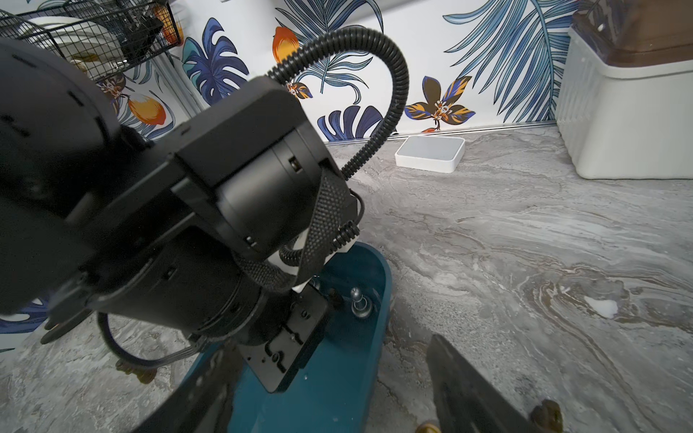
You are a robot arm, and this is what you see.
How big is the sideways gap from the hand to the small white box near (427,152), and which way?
15.8cm to the right or so.
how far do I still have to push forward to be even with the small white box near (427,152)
Close to 36.6cm.
